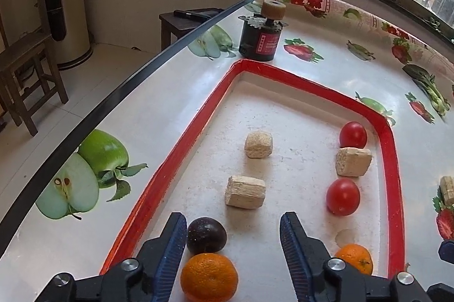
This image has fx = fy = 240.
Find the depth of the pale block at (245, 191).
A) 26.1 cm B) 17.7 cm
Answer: B
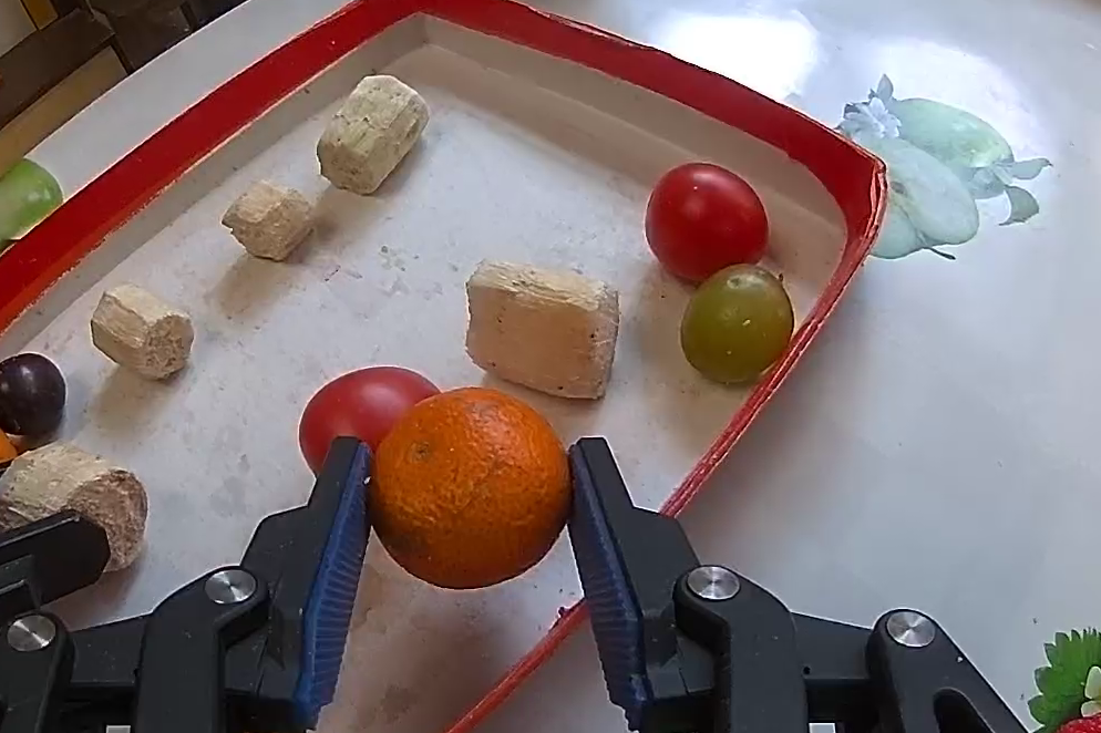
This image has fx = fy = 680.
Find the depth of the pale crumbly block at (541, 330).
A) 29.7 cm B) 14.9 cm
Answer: B
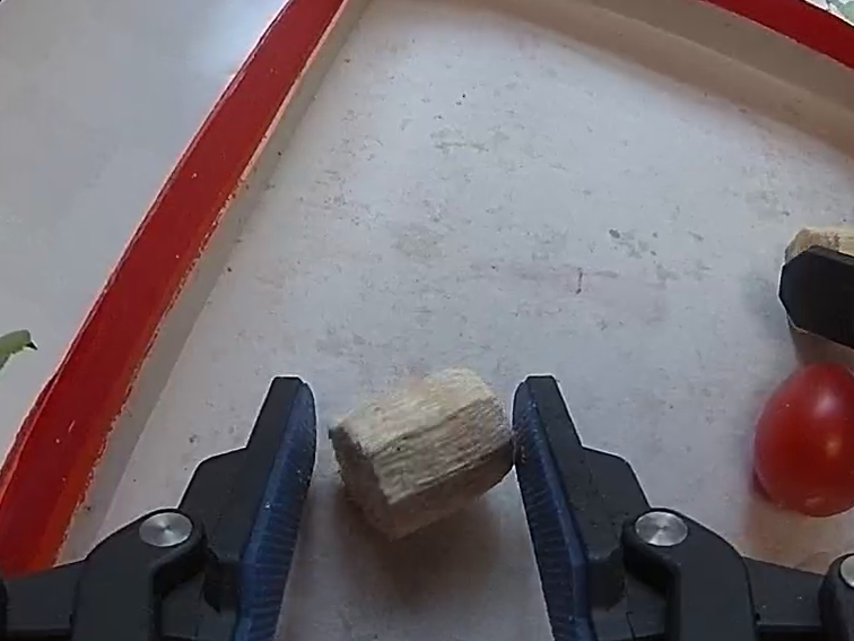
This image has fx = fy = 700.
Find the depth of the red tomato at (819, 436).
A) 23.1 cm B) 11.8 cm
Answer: B
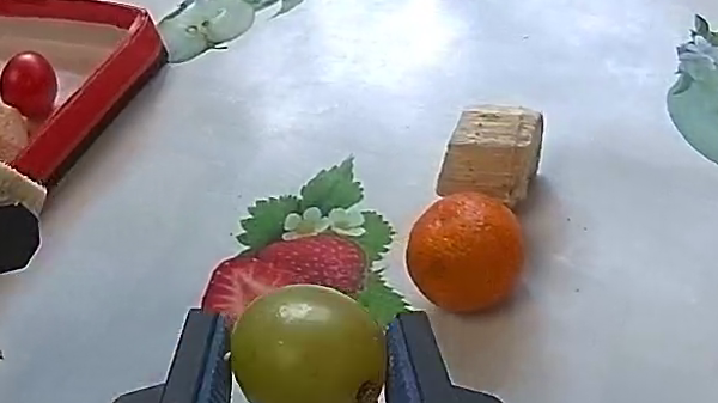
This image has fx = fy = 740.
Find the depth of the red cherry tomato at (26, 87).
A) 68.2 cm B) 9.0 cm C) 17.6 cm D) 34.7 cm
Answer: D
